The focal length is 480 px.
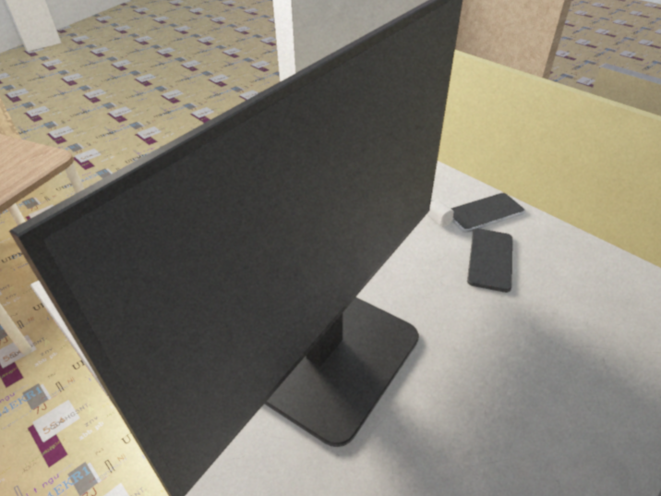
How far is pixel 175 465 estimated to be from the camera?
42.7 cm

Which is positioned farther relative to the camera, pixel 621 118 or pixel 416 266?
pixel 621 118

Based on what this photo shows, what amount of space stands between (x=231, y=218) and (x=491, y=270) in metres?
0.557

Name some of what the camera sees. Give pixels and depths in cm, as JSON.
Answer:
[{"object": "phone", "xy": [486, 211], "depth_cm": 91.4}, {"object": "monitor", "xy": [258, 251], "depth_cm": 40.8}, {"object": "plug", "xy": [440, 213], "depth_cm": 87.5}]

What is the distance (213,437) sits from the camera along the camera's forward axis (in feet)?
1.526

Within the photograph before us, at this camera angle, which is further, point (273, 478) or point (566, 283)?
point (566, 283)

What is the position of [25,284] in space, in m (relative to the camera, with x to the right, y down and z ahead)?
(-1.044, 0.124, 1.688)

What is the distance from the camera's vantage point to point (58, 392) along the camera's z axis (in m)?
1.373

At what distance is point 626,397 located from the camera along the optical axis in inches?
24.78

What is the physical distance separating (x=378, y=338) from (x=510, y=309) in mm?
220

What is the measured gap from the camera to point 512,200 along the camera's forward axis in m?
0.938

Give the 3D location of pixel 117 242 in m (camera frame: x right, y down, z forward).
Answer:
(-0.123, -0.003, 0.283)

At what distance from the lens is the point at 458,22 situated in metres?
0.586

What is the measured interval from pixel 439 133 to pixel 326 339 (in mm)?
327

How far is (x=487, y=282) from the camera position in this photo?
0.777m

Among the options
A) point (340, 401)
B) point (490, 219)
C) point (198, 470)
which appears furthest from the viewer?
point (490, 219)

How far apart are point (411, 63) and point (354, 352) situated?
0.384m

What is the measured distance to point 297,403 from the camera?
62.2 cm
